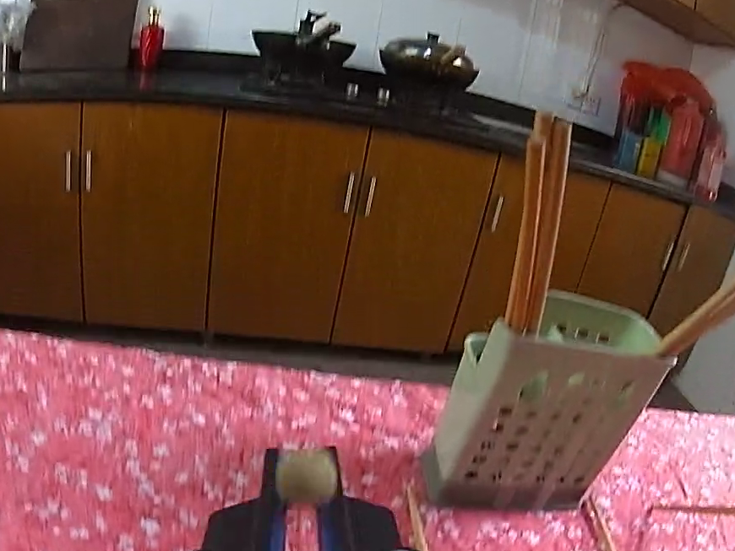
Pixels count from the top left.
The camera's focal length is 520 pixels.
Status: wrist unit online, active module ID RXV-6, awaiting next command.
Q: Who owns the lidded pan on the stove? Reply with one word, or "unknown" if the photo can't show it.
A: Unknown
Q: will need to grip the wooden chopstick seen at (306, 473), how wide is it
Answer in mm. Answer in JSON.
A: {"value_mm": 14}
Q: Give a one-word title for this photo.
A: Kitchen
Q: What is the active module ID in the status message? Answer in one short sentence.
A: The active module ID is RXV-6.
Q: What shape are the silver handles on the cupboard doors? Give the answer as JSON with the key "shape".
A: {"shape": "straight thin bar"}
